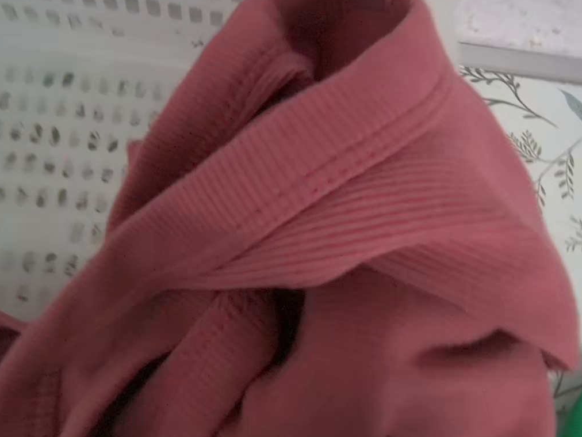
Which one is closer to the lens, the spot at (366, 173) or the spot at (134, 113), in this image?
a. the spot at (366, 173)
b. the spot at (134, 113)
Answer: a. the spot at (366, 173)
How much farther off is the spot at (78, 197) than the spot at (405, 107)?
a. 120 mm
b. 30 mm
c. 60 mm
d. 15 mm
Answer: a. 120 mm
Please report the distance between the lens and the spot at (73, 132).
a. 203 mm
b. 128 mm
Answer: a. 203 mm
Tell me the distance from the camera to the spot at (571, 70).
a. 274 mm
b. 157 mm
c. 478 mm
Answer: a. 274 mm
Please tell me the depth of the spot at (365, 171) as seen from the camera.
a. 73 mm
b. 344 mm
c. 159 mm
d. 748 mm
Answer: a. 73 mm
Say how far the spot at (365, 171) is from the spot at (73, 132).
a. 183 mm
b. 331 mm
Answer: a. 183 mm
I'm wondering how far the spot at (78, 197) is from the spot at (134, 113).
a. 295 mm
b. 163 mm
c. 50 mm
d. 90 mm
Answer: c. 50 mm
